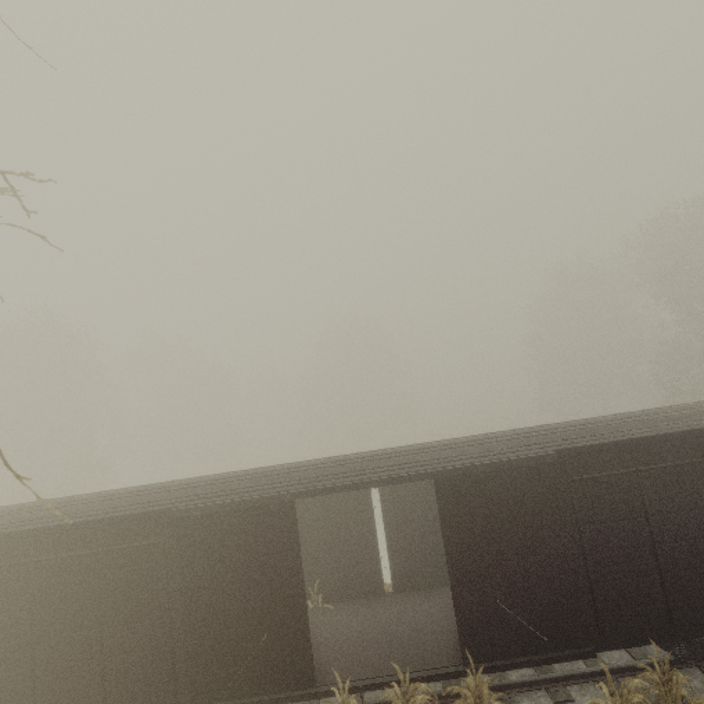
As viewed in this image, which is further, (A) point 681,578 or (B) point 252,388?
(B) point 252,388

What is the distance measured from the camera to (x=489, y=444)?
9.62 m

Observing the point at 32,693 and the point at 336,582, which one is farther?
the point at 336,582

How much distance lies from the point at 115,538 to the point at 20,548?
6.24 ft

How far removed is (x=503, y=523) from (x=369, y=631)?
4217 millimetres

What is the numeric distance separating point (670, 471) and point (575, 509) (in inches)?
78.9

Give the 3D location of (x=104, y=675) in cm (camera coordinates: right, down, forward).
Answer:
(-458, 603, 909)

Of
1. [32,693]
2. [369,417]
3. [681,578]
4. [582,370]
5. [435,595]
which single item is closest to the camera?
[681,578]

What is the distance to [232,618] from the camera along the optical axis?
8.96m

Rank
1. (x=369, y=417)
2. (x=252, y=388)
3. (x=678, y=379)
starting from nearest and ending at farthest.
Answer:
1. (x=678, y=379)
2. (x=369, y=417)
3. (x=252, y=388)

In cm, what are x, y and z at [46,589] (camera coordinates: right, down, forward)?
(-587, 457, 937)

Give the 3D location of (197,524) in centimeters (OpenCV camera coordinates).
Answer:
(-298, 335, 917)

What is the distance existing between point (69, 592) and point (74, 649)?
1011 millimetres

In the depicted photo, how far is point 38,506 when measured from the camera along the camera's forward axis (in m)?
10.8

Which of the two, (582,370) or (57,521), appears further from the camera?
(582,370)

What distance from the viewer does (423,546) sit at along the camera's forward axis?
12.0m

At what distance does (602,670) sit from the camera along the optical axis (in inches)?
362
